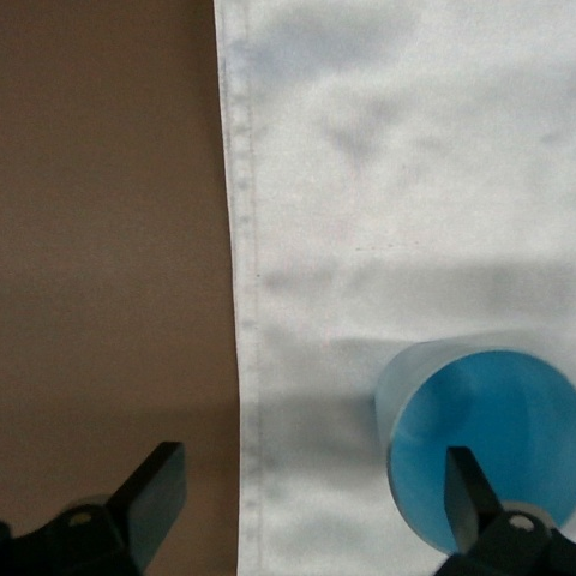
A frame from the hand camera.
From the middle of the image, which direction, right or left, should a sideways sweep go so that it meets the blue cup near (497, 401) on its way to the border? Right.
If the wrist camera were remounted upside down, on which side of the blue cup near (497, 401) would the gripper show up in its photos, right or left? Right.
